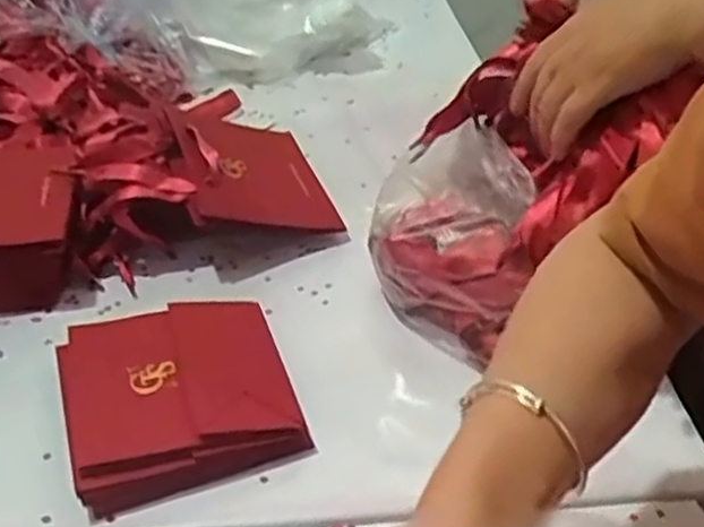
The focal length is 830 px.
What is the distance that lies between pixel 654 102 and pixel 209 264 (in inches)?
14.97

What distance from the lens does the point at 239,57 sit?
100.6 centimetres

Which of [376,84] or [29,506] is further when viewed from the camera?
[376,84]

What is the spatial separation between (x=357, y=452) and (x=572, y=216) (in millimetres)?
204

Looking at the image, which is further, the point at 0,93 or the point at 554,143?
the point at 0,93

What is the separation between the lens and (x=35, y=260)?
63.7 cm

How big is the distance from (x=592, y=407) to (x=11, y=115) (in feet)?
2.197

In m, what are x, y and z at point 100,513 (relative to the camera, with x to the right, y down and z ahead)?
(-0.148, 0.147, 0.485)

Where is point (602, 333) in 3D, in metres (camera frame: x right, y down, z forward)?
(0.102, 0.028, 0.340)

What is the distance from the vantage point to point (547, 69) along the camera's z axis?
1.726 feet

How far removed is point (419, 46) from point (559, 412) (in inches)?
34.80

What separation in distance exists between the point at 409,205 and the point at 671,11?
9.04 inches

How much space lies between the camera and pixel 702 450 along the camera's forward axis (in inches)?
20.72

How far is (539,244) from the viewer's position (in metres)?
0.526

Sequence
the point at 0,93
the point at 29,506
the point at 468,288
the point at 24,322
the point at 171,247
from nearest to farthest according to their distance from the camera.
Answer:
the point at 29,506
the point at 468,288
the point at 24,322
the point at 171,247
the point at 0,93

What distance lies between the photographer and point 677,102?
0.485 metres

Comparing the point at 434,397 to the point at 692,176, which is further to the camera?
the point at 434,397

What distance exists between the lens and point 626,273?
0.353 m

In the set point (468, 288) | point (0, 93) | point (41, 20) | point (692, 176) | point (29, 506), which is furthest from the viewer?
point (41, 20)

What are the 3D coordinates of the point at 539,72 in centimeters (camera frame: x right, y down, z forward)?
(12.1, -12.3, 53.4)

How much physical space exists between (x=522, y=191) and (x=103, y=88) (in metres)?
0.503

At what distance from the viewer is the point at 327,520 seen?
0.494m

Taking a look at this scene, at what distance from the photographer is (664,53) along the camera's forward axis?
47.2 cm
